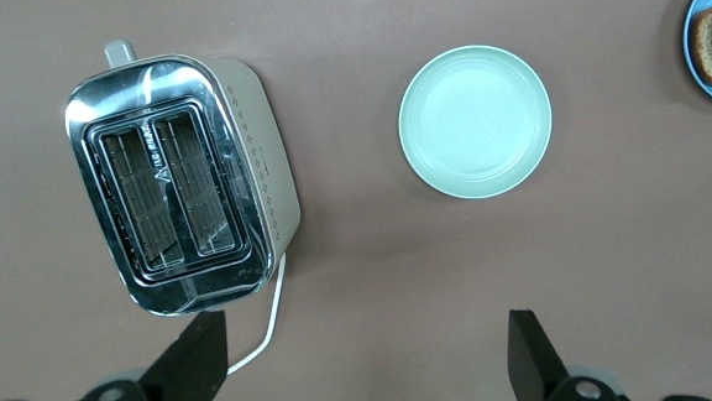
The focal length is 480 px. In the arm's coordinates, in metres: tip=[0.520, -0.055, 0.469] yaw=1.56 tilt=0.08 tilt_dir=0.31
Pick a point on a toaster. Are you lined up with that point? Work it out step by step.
Toaster: at (174, 134)
Spot straight below the gripper: (382, 127)
Error right in the picture ≈ -0.198 m
Error up in the picture ≈ 0.022 m
Picture right, in the arm's axes = (cos(yaw), sin(yaw)) = (cos(1.56), sin(1.56)) = (0.011, 1.000)
Picture up, in the arm's axes = (-sin(yaw), cos(yaw)) = (-1.000, 0.011)
Move = error right * picture right + error up * picture up = -0.198 * (0.011, 1.000) + 0.022 * (-1.000, 0.011) = (-0.024, -0.198) m
New position = tip + move = (0.520, -0.055) + (-0.024, -0.198) = (0.496, -0.253) m
Distance to move = sqrt((-0.024)^2 + (-0.198)^2) = 0.199 m
Lined up (within 0.02 m)? 0.199 >= 0.02, so no
